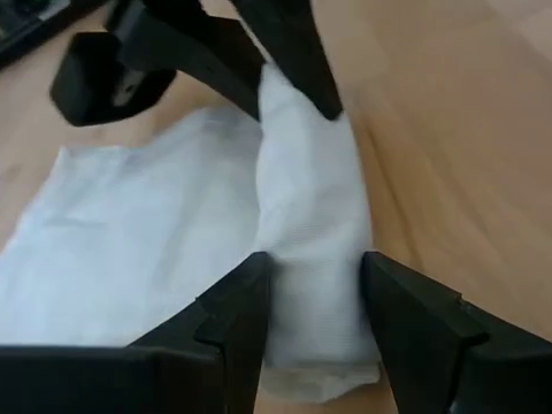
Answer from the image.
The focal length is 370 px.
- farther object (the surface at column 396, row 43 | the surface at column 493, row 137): the surface at column 396, row 43
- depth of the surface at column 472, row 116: 13.0 cm
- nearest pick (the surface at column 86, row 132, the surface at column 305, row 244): the surface at column 305, row 244
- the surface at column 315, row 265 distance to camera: 10.7 cm
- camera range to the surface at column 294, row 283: 10.6 cm
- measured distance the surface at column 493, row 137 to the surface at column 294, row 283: 8.2 cm
